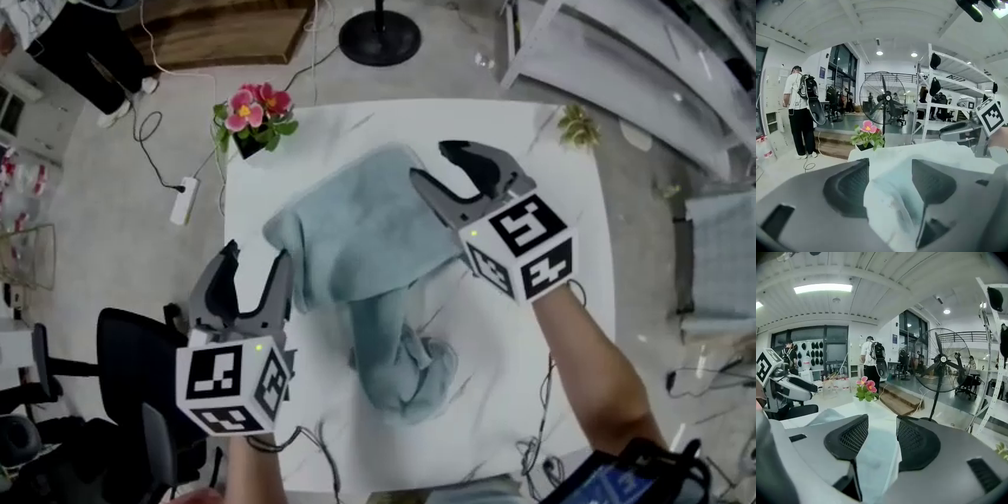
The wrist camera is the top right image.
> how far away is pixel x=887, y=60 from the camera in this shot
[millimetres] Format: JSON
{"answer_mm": 5622}
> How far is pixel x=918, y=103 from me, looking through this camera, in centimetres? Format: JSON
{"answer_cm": 144.0}
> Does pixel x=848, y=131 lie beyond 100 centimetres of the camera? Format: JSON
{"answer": true}
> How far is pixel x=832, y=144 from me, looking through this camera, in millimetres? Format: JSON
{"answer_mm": 1561}
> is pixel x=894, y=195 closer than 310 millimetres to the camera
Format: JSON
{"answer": true}
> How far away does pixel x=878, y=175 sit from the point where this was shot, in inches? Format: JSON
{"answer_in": 9.4}
